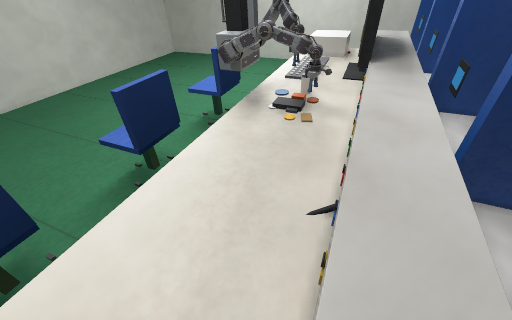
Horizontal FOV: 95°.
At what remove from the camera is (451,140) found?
161.7 cm

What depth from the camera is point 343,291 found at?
15.98 inches

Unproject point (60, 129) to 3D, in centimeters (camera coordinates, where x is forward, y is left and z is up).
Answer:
(317.1, 261.0, 40.7)

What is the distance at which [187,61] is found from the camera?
5.723m

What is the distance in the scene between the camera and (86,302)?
0.599 metres

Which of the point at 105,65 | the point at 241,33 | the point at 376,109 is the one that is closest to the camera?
the point at 376,109

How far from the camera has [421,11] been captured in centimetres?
322.8

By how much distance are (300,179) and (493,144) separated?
33.44 inches

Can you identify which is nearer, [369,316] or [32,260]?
[369,316]

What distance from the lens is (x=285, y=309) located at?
568 millimetres

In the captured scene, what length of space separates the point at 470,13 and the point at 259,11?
14.730 ft

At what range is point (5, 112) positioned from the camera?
3.702m

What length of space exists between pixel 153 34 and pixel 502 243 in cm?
698.1

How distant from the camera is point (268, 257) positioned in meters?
0.676

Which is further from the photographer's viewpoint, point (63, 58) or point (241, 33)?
point (63, 58)

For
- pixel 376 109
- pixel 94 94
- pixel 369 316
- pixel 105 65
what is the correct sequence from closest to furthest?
1. pixel 369 316
2. pixel 376 109
3. pixel 94 94
4. pixel 105 65

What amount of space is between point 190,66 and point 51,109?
2721mm

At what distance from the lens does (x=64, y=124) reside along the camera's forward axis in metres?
3.286

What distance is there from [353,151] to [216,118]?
2.701m

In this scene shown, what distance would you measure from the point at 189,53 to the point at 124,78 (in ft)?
7.029

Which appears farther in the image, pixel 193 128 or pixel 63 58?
pixel 63 58

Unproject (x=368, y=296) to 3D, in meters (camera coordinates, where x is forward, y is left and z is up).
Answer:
(0.398, -0.188, -0.229)

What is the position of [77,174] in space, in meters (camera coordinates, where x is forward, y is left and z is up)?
(2.379, 1.788, -0.145)
